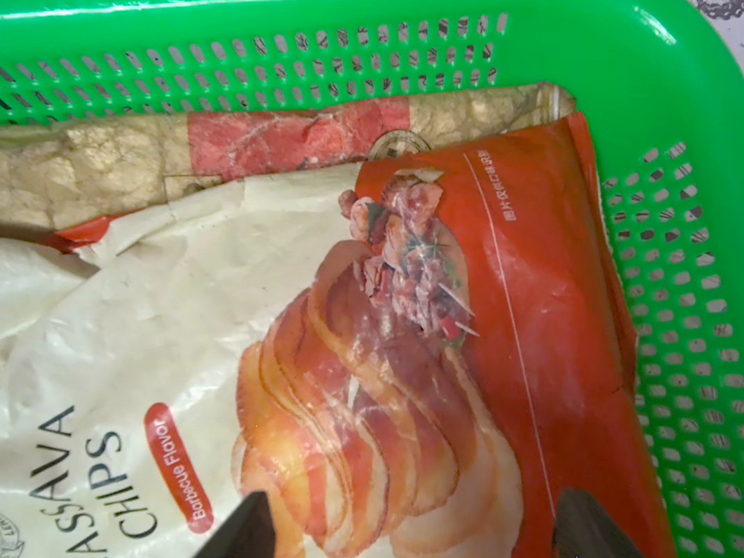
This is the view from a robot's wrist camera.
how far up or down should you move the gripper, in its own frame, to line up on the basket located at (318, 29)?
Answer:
up by 81 millimetres
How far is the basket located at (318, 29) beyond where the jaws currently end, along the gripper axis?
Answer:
about 113 millimetres
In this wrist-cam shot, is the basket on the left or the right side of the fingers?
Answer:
left
